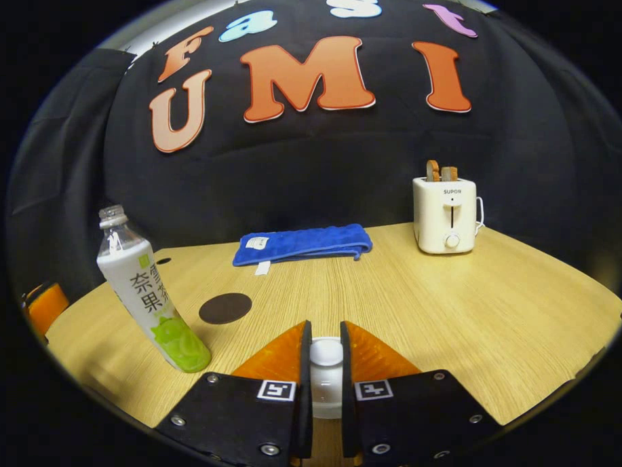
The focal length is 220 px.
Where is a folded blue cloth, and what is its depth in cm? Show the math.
Position in the image: (302, 243)
Opposite edges: (236, 252), (371, 240)
Apparent size = √((371 − 236)² + (252 − 240)²) = 136 px
Real size ≈ 35.6 cm
Depth = focal length × real size ÷ apparent size = 220 × 35.6 ÷ 136 = 57.6 cm
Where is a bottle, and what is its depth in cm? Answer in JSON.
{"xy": [147, 293], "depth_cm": 11.7}
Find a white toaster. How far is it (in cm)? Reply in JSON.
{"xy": [445, 214], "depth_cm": 38.7}
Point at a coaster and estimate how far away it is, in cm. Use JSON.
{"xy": [224, 308], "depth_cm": 31.6}
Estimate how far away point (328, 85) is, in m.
0.492
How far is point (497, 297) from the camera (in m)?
0.229
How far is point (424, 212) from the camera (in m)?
0.422
